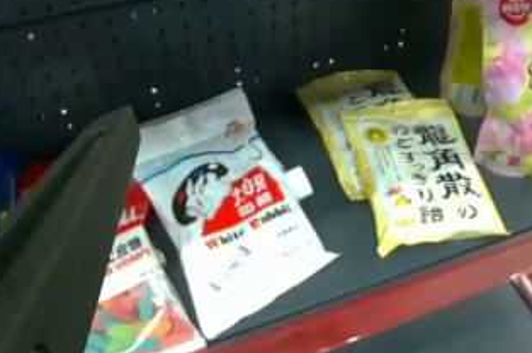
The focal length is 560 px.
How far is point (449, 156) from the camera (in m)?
0.590
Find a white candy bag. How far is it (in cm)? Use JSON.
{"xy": [208, 170], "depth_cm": 54.1}
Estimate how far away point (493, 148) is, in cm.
58.9
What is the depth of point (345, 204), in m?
0.572
